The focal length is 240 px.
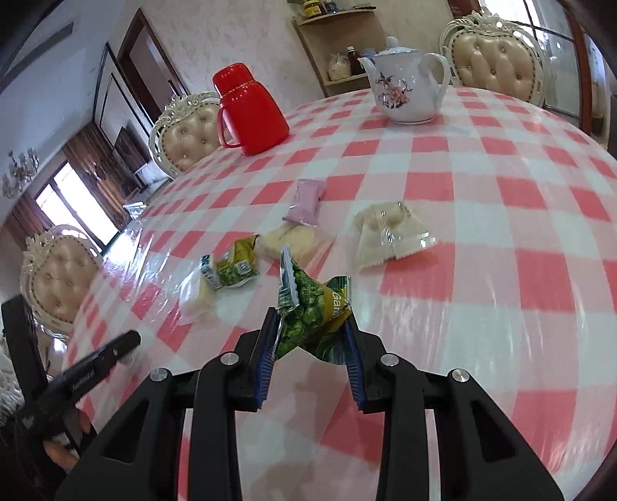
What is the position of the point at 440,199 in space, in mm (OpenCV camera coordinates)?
(130, -56, 207)

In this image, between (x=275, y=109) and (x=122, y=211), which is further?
(x=122, y=211)

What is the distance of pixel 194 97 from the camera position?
39.16 inches

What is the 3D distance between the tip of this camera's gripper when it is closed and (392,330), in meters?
0.057

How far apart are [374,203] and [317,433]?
21.5 cm

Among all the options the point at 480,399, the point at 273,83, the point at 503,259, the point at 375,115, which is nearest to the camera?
the point at 480,399

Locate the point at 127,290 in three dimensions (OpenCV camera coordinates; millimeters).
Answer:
(-328, 62, 333)

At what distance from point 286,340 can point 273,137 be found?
1.669ft

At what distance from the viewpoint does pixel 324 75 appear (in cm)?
91.0

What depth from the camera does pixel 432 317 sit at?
139mm

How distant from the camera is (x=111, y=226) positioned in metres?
3.445

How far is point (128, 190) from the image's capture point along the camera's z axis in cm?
366.5

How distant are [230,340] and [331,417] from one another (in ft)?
0.357

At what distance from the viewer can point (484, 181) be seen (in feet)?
0.647

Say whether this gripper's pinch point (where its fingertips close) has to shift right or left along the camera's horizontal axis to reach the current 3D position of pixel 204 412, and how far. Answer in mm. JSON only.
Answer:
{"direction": "left", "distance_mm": 29}

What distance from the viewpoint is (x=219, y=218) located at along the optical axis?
1.152 feet

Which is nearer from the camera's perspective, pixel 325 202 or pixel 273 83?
pixel 325 202

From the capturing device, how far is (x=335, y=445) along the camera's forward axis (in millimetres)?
106

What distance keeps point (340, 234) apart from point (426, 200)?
0.095 m

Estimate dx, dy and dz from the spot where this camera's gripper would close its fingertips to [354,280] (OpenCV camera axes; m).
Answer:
(0.034, -0.017, 0.054)

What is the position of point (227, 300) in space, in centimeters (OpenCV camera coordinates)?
(-8.1, 4.4, 22.2)

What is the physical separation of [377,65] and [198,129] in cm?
107.7

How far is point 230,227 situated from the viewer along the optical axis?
12.57 inches

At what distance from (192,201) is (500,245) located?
54.0cm

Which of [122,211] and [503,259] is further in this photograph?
[122,211]

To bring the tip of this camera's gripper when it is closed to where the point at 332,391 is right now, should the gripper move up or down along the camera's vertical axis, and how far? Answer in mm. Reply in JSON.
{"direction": "down", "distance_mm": 49}

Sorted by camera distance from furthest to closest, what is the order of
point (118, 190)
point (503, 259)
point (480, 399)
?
point (118, 190)
point (503, 259)
point (480, 399)
